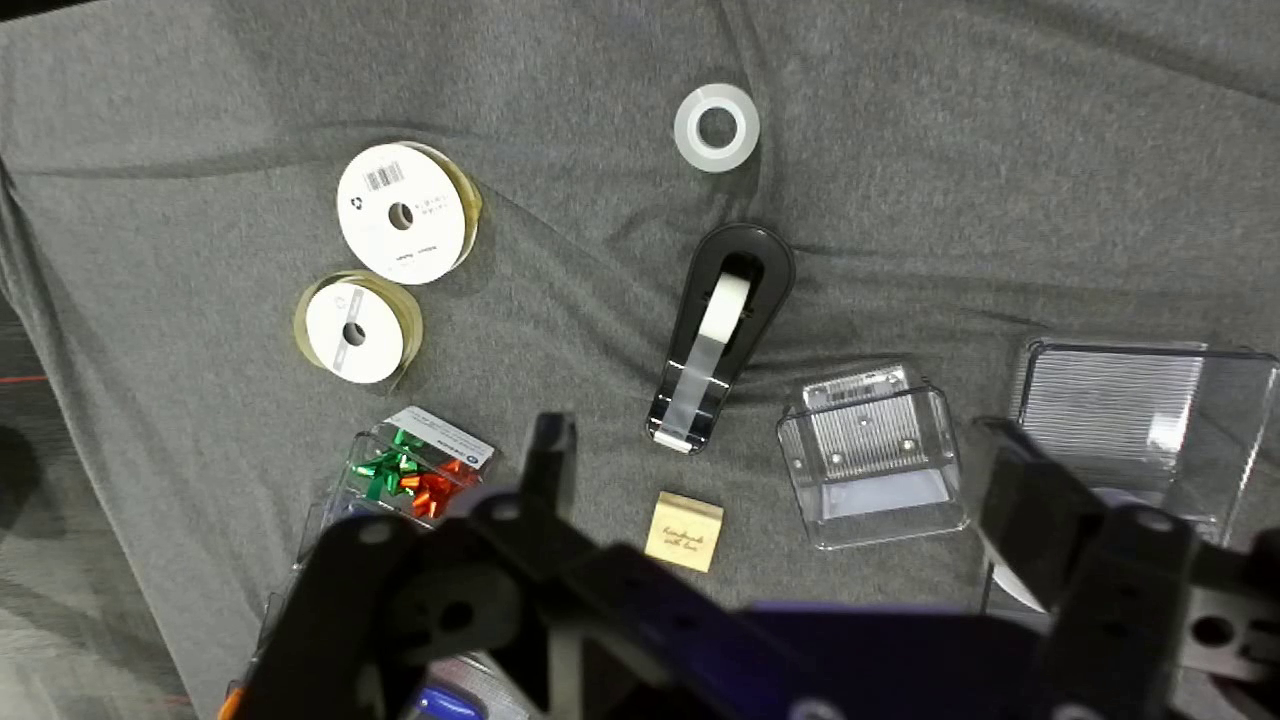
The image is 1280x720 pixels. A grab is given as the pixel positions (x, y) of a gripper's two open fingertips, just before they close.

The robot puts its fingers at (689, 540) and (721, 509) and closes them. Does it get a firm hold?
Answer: No

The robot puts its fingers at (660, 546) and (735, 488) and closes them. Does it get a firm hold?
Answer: Yes

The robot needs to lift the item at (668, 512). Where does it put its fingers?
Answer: [[643, 507], [730, 533]]

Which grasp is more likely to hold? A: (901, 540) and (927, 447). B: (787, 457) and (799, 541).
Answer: A

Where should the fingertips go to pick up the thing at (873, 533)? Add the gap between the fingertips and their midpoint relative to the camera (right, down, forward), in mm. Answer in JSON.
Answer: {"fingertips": [[886, 544], [905, 452]], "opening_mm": 77, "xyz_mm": [183, 97, 524]}

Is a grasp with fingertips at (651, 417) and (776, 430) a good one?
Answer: No

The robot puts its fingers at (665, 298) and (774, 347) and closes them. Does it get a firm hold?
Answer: Yes

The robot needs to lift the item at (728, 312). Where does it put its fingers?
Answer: [[665, 304], [771, 349]]

